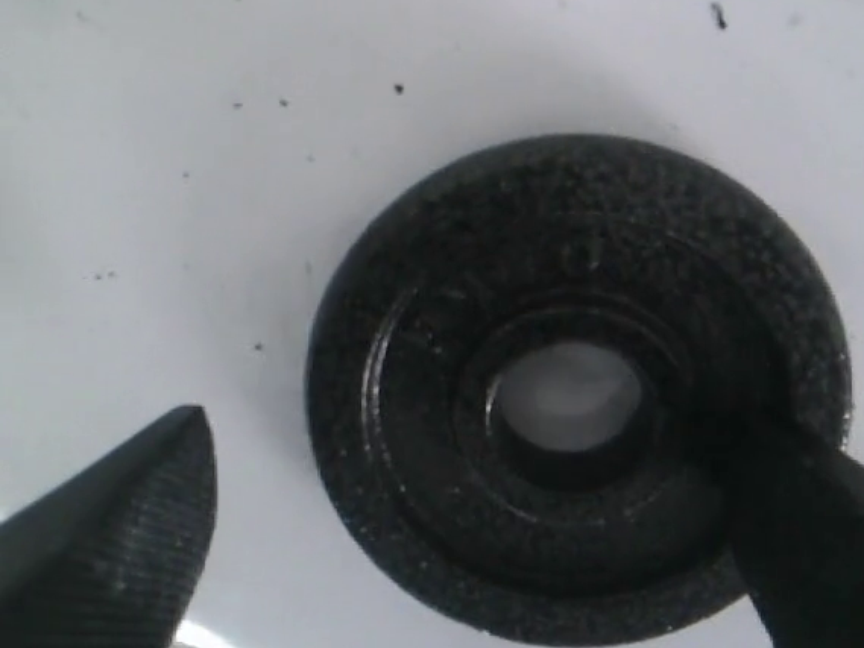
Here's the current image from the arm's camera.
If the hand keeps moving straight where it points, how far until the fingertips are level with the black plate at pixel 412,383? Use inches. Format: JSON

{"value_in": 0.2}

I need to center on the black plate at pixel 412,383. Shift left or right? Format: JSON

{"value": "left"}

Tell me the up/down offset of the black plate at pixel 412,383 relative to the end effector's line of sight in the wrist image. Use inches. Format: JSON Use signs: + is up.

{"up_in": 0.4}

